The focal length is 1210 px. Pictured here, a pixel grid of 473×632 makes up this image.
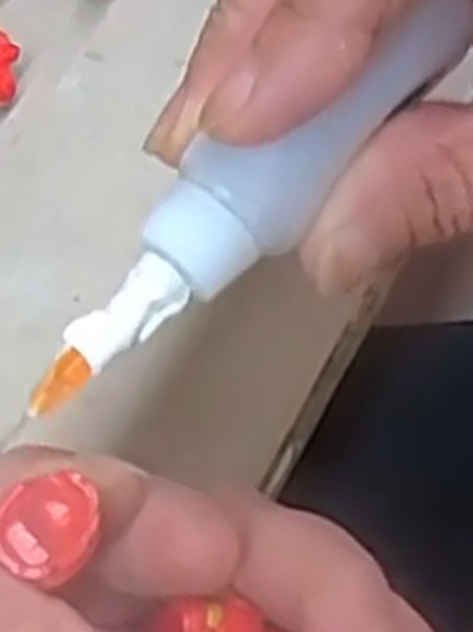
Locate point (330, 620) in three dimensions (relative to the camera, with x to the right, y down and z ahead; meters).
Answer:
(0.014, 0.046, 0.192)

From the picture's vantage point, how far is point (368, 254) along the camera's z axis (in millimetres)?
189

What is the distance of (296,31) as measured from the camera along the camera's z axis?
16.8cm

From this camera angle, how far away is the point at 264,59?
17.1 cm

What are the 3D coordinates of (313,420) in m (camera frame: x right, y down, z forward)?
(0.016, 0.022, 0.264)

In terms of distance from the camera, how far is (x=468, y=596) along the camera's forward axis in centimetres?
34.7

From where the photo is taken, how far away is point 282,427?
26.4 cm

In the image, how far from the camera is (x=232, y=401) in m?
0.262

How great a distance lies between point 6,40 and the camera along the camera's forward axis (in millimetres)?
264

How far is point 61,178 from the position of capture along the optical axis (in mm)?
264

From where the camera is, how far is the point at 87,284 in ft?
0.840

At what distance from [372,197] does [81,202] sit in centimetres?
9.3

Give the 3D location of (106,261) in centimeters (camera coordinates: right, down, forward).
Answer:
(-2.8, -1.2, 25.9)
